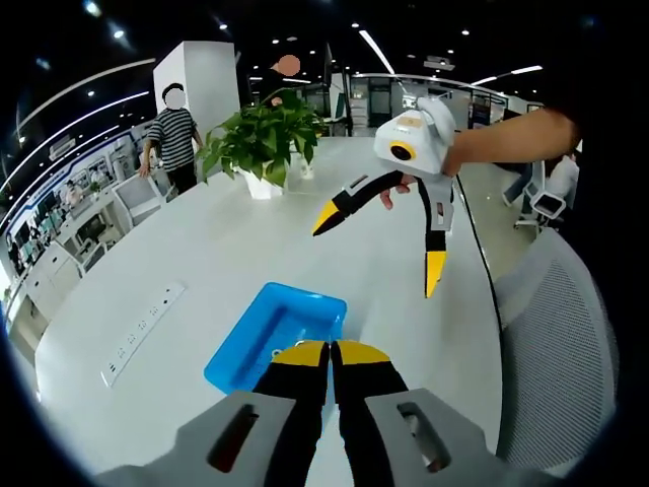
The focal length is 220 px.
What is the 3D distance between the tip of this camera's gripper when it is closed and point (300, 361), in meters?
0.036

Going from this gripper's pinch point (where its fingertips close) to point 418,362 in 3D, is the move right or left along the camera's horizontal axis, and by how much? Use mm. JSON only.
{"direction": "right", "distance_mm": 113}

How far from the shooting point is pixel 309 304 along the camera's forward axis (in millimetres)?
288

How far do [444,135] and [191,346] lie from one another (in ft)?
1.420

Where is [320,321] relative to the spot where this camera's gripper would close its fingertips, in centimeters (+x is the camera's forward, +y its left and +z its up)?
(18.1, 1.5, -5.2)

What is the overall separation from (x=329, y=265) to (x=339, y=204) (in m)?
0.161

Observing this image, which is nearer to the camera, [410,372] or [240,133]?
[410,372]

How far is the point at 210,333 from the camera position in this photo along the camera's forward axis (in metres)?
0.283

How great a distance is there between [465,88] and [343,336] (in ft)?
20.484

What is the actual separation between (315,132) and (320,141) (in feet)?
3.427

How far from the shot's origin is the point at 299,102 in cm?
51.7

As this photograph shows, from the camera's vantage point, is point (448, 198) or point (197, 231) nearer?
point (448, 198)

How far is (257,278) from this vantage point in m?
0.381

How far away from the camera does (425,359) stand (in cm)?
23.3

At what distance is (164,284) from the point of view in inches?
14.58

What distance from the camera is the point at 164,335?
269 millimetres

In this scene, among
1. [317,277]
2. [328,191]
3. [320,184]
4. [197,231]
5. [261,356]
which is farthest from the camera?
[320,184]

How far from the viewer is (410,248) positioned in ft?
1.382

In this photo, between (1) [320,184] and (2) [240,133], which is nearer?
(2) [240,133]

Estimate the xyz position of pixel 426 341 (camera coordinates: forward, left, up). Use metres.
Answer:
(0.255, -0.135, -0.134)

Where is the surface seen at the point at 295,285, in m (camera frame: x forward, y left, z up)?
(0.362, 0.058, -0.070)

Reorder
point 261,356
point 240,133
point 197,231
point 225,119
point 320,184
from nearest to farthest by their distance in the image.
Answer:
point 261,356 < point 240,133 < point 197,231 < point 320,184 < point 225,119

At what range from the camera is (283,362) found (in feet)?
0.267

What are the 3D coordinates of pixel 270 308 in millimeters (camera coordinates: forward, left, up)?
(300, 87, -95)

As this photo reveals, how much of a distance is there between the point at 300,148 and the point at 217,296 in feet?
1.402

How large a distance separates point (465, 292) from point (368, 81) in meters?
6.068

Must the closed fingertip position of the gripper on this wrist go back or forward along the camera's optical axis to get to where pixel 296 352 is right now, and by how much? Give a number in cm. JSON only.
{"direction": "back", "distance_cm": 2.3}
